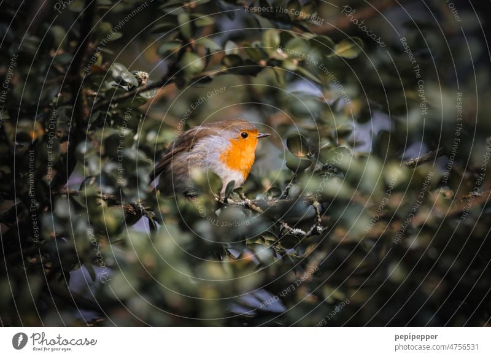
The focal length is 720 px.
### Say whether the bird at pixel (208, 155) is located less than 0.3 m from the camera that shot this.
No.

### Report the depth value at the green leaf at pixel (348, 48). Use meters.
Approx. 0.687 m.

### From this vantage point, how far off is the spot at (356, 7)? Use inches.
Approx. 27.3 in.

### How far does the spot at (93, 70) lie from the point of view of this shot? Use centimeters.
Approx. 68.0 cm.

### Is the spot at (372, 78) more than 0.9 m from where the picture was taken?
No.

